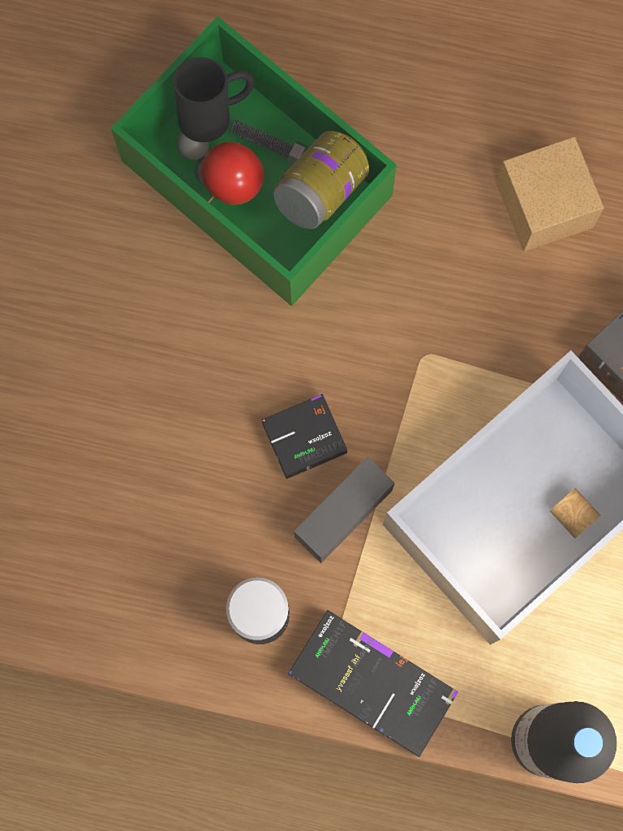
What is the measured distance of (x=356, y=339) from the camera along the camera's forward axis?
82.71 inches

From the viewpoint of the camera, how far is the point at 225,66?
7.118 feet

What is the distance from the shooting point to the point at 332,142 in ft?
6.579

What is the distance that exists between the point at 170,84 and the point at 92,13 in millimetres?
204

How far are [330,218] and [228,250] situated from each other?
14.1cm

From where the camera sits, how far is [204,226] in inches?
82.66

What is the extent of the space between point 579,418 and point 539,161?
331mm

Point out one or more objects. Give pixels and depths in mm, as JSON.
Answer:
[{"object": "ball", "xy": [191, 148], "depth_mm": 2085}, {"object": "bolt", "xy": [269, 142], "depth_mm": 2124}]

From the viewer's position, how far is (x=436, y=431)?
207.6 cm

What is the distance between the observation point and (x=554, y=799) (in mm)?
2862

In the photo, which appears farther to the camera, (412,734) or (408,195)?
(408,195)

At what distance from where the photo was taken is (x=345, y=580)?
2042 mm

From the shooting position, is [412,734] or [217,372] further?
[217,372]

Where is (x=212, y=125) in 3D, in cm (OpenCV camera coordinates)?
(-12.4, -36.5, 204.7)

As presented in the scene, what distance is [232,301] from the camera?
6.926 feet

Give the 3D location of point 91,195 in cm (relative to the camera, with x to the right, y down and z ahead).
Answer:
(-29.0, -28.9, 213.9)

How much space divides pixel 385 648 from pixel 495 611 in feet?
0.496

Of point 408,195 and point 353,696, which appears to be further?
point 408,195
